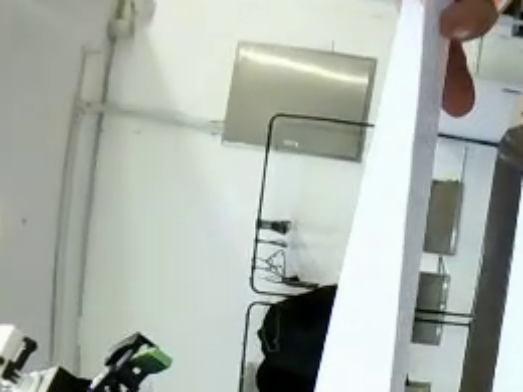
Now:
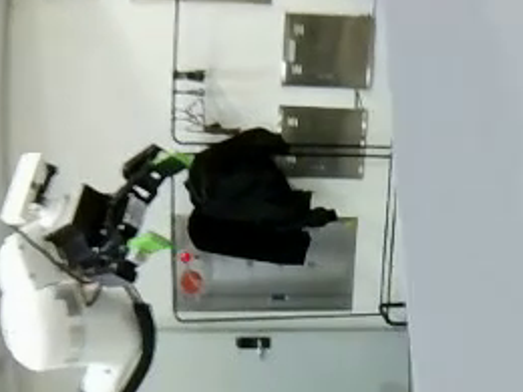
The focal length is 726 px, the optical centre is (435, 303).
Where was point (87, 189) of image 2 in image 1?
[62, 374]
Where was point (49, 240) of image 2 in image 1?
out of view
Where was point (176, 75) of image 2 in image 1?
[259, 223]
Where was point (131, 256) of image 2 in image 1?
out of view
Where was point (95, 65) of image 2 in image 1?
[179, 203]
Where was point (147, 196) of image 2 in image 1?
out of view
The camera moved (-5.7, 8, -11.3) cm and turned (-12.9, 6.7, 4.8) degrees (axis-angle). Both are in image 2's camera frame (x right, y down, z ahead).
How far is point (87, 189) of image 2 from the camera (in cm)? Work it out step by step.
In image 1: (62, 374)
Lens distortion: too large to triangulate
Depth by eye ~ 68.0 cm
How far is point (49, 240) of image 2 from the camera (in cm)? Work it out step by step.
In image 1: out of view, so can't triangulate
Depth by eye ~ 68.0 cm
